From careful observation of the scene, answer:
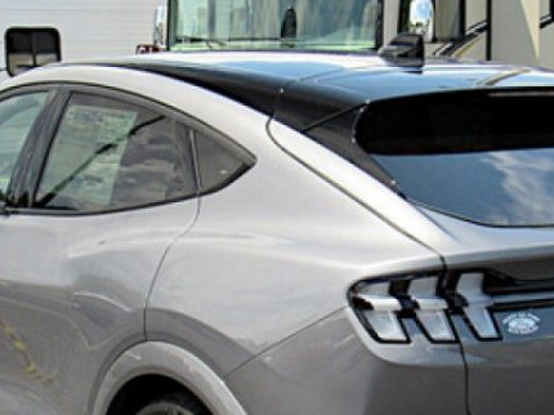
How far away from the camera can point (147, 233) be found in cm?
435

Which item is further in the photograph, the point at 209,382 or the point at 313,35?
the point at 313,35

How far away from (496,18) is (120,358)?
12110 millimetres

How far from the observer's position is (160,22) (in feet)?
51.1

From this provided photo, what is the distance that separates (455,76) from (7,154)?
174cm

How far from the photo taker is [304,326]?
3.65 metres

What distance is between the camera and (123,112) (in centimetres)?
478

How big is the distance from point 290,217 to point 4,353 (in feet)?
4.72

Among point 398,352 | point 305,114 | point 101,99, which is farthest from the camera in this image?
point 101,99

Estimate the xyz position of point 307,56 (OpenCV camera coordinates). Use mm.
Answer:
(101, -500, 4894)

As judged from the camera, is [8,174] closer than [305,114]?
No

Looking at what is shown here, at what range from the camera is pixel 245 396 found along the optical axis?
3.77m

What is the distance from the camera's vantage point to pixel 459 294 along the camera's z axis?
357 cm

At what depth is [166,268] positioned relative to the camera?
4.17 metres

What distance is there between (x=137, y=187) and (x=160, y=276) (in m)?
0.48

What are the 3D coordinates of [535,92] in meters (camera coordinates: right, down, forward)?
(0.76, -0.34, 4.32)

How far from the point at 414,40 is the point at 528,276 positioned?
4.85ft

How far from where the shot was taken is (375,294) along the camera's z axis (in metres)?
3.57

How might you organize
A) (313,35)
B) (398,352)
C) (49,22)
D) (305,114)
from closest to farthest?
1. (398,352)
2. (305,114)
3. (313,35)
4. (49,22)

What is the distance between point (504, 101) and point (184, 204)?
3.21 ft

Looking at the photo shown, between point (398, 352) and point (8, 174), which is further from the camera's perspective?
point (8, 174)

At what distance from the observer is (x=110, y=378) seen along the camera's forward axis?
428 centimetres

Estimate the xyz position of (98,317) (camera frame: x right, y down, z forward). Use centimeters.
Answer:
(-53, 33, 437)
